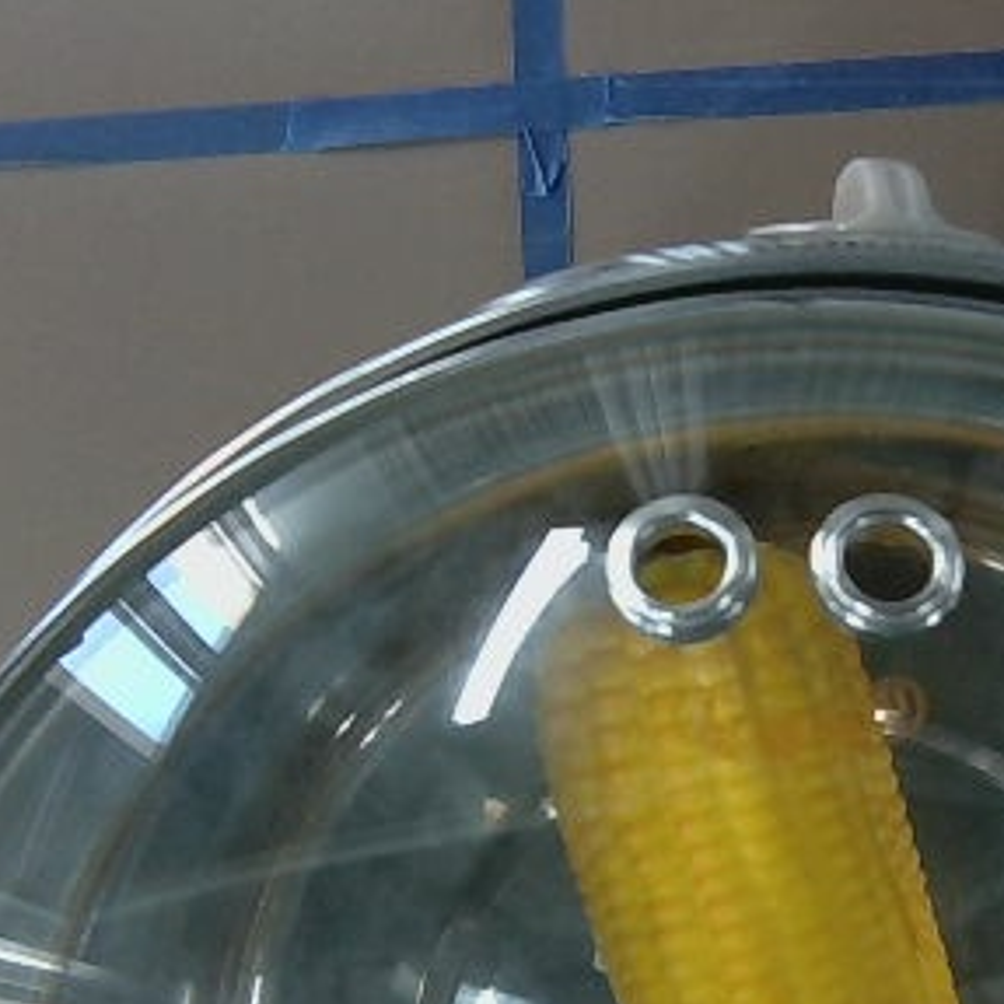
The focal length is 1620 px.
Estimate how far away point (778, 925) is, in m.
0.22
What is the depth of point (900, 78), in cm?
31.4
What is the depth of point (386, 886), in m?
0.24
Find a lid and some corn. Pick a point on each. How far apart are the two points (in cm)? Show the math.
Lid: at (876, 655), depth ≈ 23.5 cm
Corn: at (736, 823), depth ≈ 22.2 cm
Gap across the image ≈ 3.1 cm
Depth gap = 23.5 − 22.2 = 1.3 cm
Straight-line distance = √(gap across the image² + depth gap²) = √(3.1² + 1.3²) = 3.4 cm
